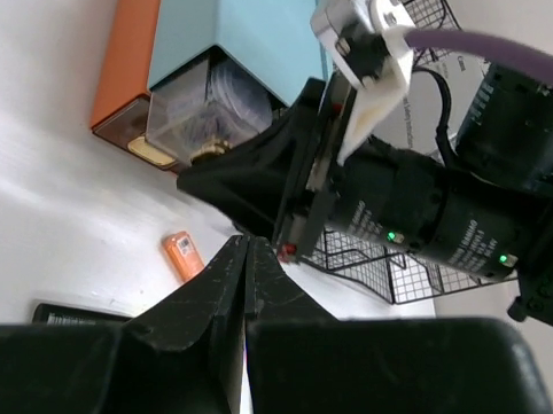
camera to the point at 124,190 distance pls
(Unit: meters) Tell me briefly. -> Looks like 0.373 metres.
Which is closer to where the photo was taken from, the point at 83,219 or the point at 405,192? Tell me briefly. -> The point at 405,192 is closest.
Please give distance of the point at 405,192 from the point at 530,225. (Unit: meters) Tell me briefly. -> Close to 0.067 metres.
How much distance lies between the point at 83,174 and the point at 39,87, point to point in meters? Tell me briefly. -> Somewhere around 0.074 metres.
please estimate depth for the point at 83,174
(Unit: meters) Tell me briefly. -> About 0.344 metres from the camera.
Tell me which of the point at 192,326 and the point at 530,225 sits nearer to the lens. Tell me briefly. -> I'd say the point at 192,326.
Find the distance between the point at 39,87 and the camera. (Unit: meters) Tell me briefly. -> Somewhere near 0.335 metres.
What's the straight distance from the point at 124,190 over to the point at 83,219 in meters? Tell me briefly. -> My estimate is 0.049 metres.
